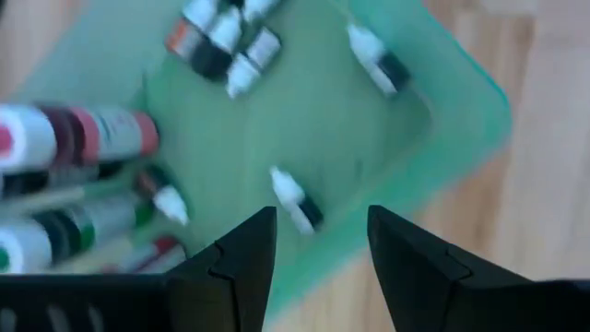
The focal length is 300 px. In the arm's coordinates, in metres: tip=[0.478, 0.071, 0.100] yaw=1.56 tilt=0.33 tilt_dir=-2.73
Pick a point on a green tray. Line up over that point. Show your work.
Green tray: pixel (373, 150)
Spot straight below the gripper: (332, 189)
Offset right in the picture ~ 0.028 m
Offset up in the picture ~ 0.026 m
Picture right, in the arm's axes = (cos(yaw), sin(yaw)) = (cos(1.56), sin(1.56)) = (0.011, 1.000)
Picture up, in the arm's axes = (-sin(yaw), cos(yaw)) = (-1.000, 0.011)
Move = offset right * picture right + offset up * picture up = 0.028 * (0.011, 1.000) + 0.026 * (-1.000, 0.011) = (-0.026, 0.028) m
New position = tip + move = (0.478, 0.071) + (-0.026, 0.028) = (0.452, 0.099) m
Distance to move = sqrt((-0.026)**2 + 0.028**2) = 0.038 m
Lined up before moving (within 0.02 m)? 0.038 >= 0.02, so no
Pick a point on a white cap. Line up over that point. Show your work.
White cap: pixel (224, 35)
Spot straight below the gripper: (332, 189)
Offset right in the picture ~ -0.067 m
Offset up in the picture ~ 0.100 m
Picture right, in the arm's axes = (cos(yaw), sin(yaw)) = (cos(1.56), sin(1.56)) = (0.011, 1.000)
Picture up, in the arm's axes = (-sin(yaw), cos(yaw)) = (-1.000, 0.011)
Move = offset right * picture right + offset up * picture up = -0.067 * (0.011, 1.000) + 0.100 * (-1.000, 0.011) = (-0.101, -0.066) m
New position = tip + move = (0.478, 0.071) + (-0.101, -0.066) = (0.377, 0.005) m
Distance to move = sqrt((-0.101)**2 + (-0.066)**2) = 0.121 m
Lined up before moving (within 0.02 m)? 0.121 >= 0.02, so no
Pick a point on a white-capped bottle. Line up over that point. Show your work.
White-capped bottle: pixel (304, 211)
Spot straight below the gripper: (332, 189)
Offset right in the picture ~ -0.017 m
Offset up in the picture ~ -0.013 m
Picture right, in the arm's axes = (cos(yaw), sin(yaw)) = (cos(1.56), sin(1.56)) = (0.011, 1.000)
Picture up, in the arm's axes = (-sin(yaw), cos(yaw)) = (-1.000, 0.011)
Move = offset right * picture right + offset up * picture up = -0.017 * (0.011, 1.000) + (-0.013) * (-1.000, 0.011) = (0.013, -0.017) m
New position = tip + move = (0.478, 0.071) + (0.013, -0.017) = (0.491, 0.054) m
Distance to move = sqrt(0.013**2 + (-0.017)**2) = 0.021 m
Lined up before moving (within 0.02 m)? 0.021 >= 0.02, so no
